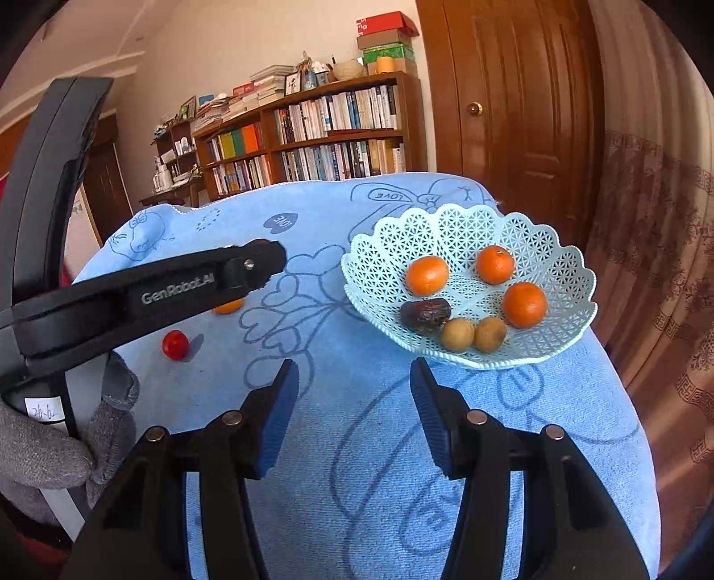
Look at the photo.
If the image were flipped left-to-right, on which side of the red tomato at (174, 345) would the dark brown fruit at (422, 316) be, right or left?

left

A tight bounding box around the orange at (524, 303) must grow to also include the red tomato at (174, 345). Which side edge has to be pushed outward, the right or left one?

left

